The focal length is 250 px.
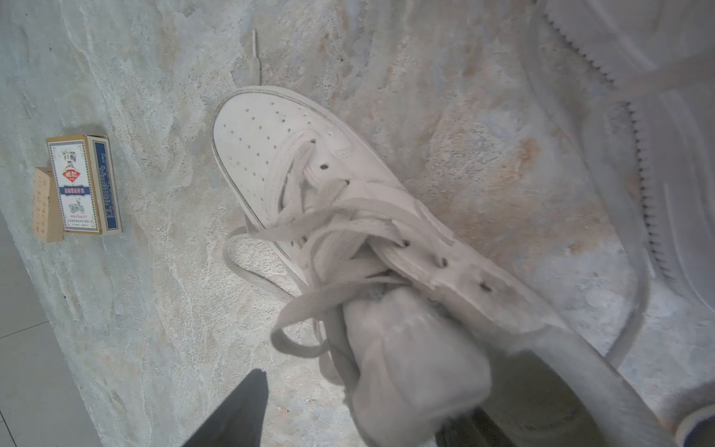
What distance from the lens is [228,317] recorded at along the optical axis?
0.233 meters

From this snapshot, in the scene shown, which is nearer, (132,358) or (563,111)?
(563,111)

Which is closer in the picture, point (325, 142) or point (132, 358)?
point (325, 142)

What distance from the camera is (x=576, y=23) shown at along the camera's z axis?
131mm

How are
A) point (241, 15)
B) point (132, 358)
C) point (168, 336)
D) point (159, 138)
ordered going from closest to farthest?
point (241, 15), point (159, 138), point (168, 336), point (132, 358)

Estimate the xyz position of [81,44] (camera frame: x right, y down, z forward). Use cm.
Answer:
(-23.7, -16.1, 22.4)

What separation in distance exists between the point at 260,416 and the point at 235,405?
0.067 feet

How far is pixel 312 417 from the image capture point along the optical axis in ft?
0.737

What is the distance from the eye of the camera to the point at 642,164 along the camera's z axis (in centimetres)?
13.3

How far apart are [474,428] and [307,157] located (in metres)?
0.128

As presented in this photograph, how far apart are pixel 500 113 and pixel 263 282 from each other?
0.673ft

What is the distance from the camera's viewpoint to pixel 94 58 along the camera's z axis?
0.223m

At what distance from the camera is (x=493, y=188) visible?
0.155 metres

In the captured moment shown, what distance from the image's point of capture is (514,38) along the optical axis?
140mm

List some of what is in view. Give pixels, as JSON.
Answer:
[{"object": "padded tongue", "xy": [410, 368]}]

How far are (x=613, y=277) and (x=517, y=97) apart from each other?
0.113 m

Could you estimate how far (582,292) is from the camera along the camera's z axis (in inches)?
5.95

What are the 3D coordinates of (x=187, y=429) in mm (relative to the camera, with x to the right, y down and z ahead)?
(-178, 203, 278)
